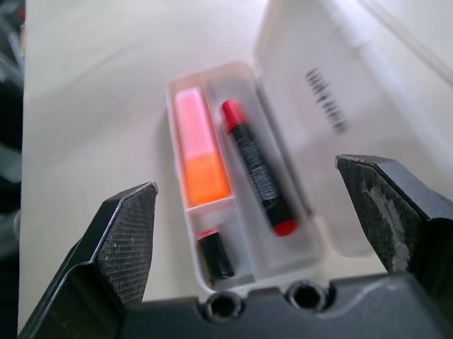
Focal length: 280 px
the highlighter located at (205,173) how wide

2.9 centimeters

